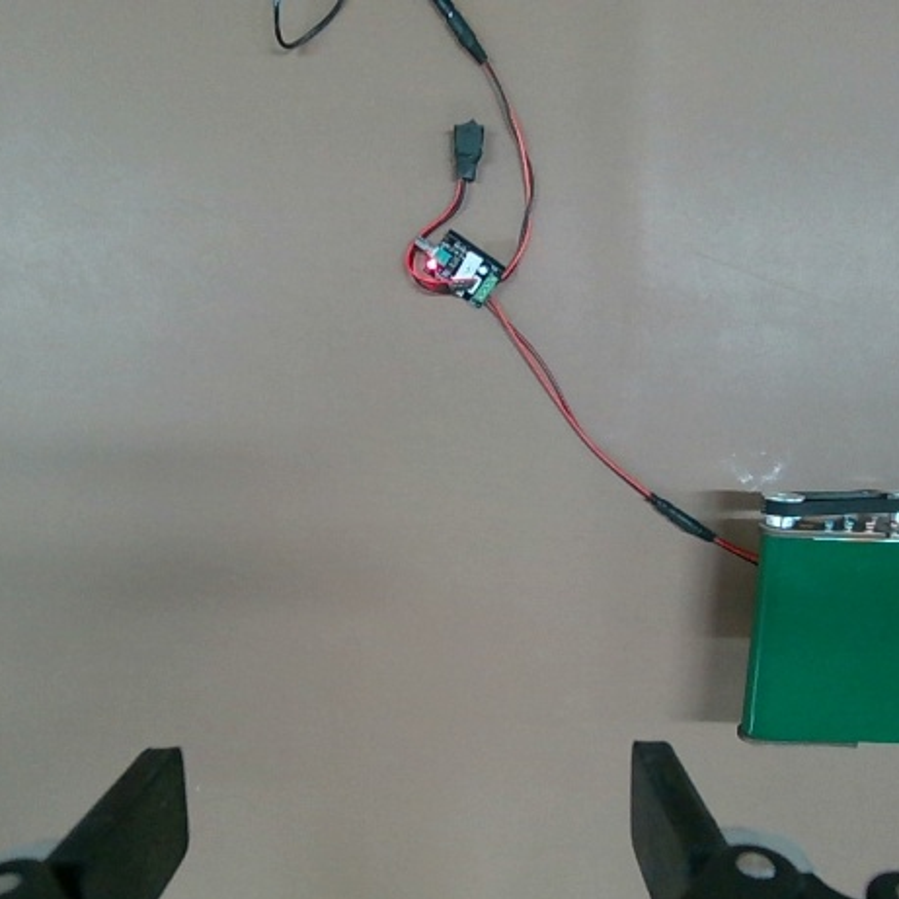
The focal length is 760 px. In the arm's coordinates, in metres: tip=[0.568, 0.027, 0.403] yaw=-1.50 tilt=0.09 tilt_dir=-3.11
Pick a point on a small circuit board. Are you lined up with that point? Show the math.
Small circuit board: at (457, 262)
Going straight down, the gripper lands at: (448, 460)
Offset right in the picture ≈ 0.009 m
Offset up in the picture ≈ 0.144 m
Picture right, in the arm's axes = (cos(yaw), sin(yaw)) = (cos(-1.50), sin(-1.50)) = (0.071, -0.997)
Picture up, in the arm's axes = (-sin(yaw), cos(yaw)) = (0.997, 0.071)
Move = offset right × picture right + offset up × picture up = 0.009 × (0.071, -0.997) + 0.144 × (0.997, 0.071) = (0.144, 0.001) m
Goal = tip + move = (0.568, 0.027) + (0.144, 0.001) = (0.712, 0.028) m
Distance to move = √(0.144² + 0.001²) = 0.144 m
Lined up (within 0.02 m)? 0.144 ≥ 0.02, so no
